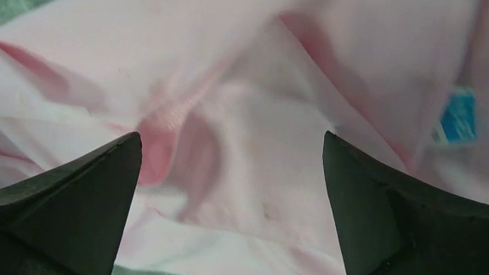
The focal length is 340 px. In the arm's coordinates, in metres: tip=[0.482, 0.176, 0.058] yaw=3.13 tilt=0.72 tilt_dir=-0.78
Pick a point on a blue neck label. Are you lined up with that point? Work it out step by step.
Blue neck label: at (458, 115)
Going straight down, the gripper lands at: (269, 112)
Error right in the picture ~ 0.083 m
Error up in the picture ~ 0.017 m
Picture right, in the arm's axes = (cos(yaw), sin(yaw)) = (cos(3.13), sin(3.13)) = (-1.000, 0.012)
Picture up, in the arm's axes = (-sin(yaw), cos(yaw)) = (-0.012, -1.000)
Move = error right * picture right + error up * picture up = 0.083 * (-1.000, 0.012) + 0.017 * (-0.012, -1.000) = (-0.083, -0.016) m
Goal = tip + move = (0.482, 0.176) + (-0.083, -0.016) = (0.399, 0.160) m
Distance to move = sqrt((-0.083)**2 + (-0.016)**2) = 0.085 m
Lined up (within 0.02 m)? 0.085 >= 0.02, so no
